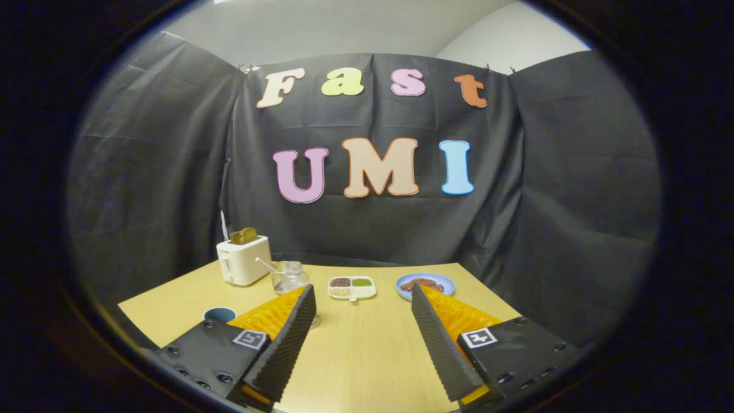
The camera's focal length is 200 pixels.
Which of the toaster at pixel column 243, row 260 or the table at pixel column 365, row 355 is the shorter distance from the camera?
table
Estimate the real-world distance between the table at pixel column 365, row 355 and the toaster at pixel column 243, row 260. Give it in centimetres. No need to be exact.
52
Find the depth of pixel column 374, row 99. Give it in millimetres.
950
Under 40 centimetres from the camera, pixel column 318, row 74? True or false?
False
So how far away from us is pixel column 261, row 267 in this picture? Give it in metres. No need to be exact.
0.67
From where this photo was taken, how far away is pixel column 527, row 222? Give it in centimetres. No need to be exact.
78
